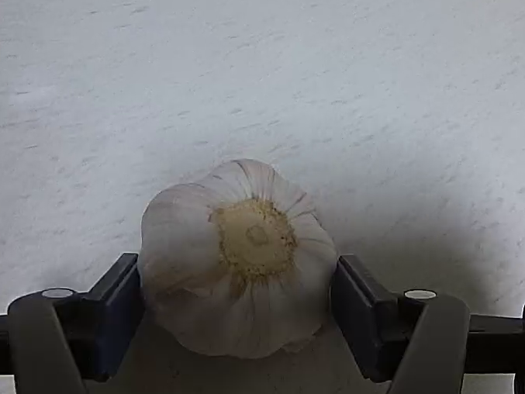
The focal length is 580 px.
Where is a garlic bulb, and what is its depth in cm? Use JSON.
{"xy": [236, 254], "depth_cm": 12.1}
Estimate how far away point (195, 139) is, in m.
0.217
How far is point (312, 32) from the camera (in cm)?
25.7
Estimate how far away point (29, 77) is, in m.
0.249
